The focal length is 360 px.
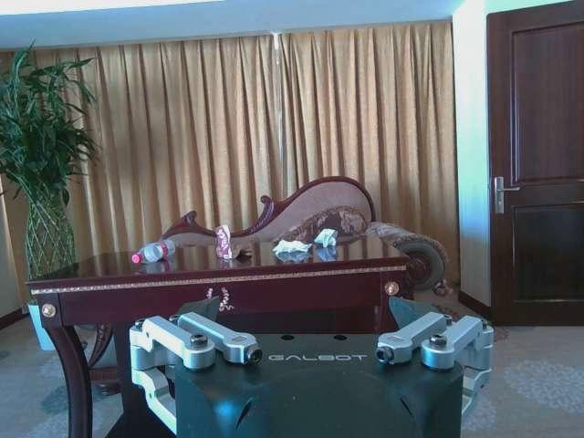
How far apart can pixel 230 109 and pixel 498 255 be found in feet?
7.890

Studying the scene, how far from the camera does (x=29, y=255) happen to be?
8.198ft

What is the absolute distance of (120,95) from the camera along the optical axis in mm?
3134

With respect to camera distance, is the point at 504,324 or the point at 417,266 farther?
the point at 504,324

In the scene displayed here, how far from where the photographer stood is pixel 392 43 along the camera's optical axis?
3.152 meters

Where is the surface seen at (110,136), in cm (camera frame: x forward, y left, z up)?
(316.6, 158.1, 75.8)

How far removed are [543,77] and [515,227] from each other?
0.948 metres

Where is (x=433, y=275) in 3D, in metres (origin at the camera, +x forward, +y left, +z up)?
(1.862, -0.762, -0.282)

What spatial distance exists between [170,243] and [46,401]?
133.6cm

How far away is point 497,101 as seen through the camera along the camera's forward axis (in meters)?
2.260

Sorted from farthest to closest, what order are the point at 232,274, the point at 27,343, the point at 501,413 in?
the point at 27,343, the point at 501,413, the point at 232,274

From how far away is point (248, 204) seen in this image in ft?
10.653

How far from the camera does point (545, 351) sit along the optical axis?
201.5 centimetres

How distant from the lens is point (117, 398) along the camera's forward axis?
187.2cm

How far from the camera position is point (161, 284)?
1105mm

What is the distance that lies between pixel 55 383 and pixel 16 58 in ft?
6.768

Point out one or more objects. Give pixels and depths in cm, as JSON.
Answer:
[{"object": "bottle", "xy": [152, 253], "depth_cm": 124.6}, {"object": "table", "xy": [218, 273], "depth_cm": 109.7}]

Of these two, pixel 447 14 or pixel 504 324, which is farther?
pixel 447 14
